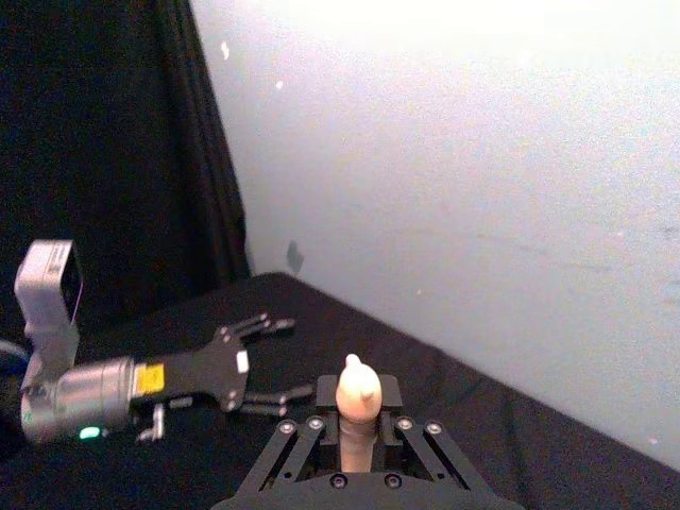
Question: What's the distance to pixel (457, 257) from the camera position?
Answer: 19.8 inches

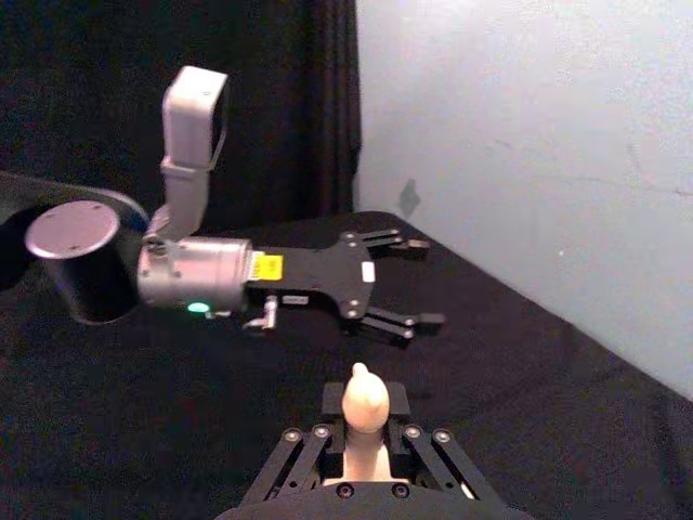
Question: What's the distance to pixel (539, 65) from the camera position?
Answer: 18.8 inches

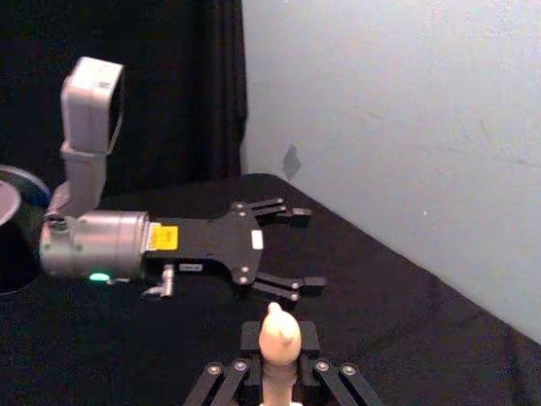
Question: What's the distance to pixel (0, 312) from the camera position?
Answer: 16.1 inches

